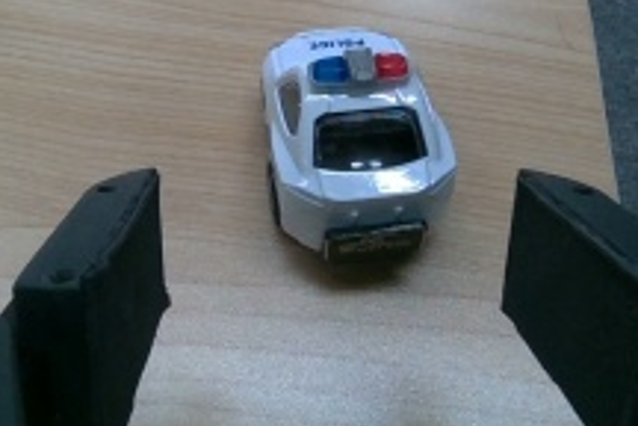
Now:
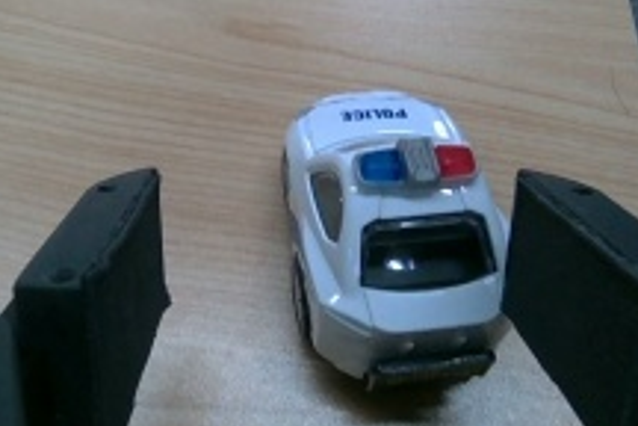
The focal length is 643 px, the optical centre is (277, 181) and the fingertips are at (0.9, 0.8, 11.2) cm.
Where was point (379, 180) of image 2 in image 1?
[328, 81]
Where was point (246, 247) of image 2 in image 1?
[231, 159]
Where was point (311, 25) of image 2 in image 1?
out of view
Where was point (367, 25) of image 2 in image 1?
out of view
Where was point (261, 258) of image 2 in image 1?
[244, 168]
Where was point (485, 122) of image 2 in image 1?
[442, 57]
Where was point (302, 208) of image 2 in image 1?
[272, 116]
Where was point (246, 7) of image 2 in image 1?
out of view
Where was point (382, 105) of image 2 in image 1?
[345, 36]
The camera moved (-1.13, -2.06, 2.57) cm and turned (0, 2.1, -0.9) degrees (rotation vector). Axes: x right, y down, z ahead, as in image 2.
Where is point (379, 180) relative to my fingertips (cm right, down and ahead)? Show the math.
Same point in image 1: (328, 81)
Lens distortion: small
Without the rotation = (328, 81) rotated by (0, -2.1, 0.9) degrees = (306, 82)
Parallax in y = 82 - 180 = -98 px
Pixels from centre = 82 - 181 = -99 px
Depth = (focal length * move down - pixels from centre * move ahead) / parallax = (643 * (-2.06) - (-99) * 2.57) / (-98) = (-1324.58 - (-254.43)) / (-98) = -1070.15 / (-98) = 10.9 cm
Right of the camera = (x - centre x) * depth / focal length = (379 - 277) * 10.9 / 643 = 1.7 cm
Down from the camera = (y - centre y) * depth / focal length = (180 - 181) * 10.9 / 643 = 0.0 cm
Offset = (right, down, depth) - fingertips = (1.7, 0.0, 10.9) - (0.9, 0.8, 11.2) = (0.8, -0.8, -0.3) cm
Between the fingers? yes
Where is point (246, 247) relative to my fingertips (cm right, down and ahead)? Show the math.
Same point in image 1: (231, 159)
Lens distortion: small
Without the rotation = (231, 159) rotated by (0, -2.1, 0.9) degrees = (208, 158)
Parallax in y = 158 - 247 = -89 px
Pixels from centre = 158 - 181 = -23 px
Depth = (focal length * move down - pixels from centre * move ahead) / parallax = (643 * (-2.06) - (-23) * 2.57) / (-89) = (-1324.58 - (-59.11)) / (-89) = -1265.47 / (-89) = 14.2 cm
Right of the camera = (x - centre x) * depth / focal length = (246 - 277) * 14.2 / 643 = -0.7 cm
Down from the camera = (y - centre y) * depth / focal length = (247 - 181) * 14.2 / 643 = 1.5 cm
Offset = (right, down, depth) - fingertips = (-0.7, 1.5, 14.2) - (0.9, 0.8, 11.2) = (-1.6, 0.7, 3.0) cm
Between the fingers? no
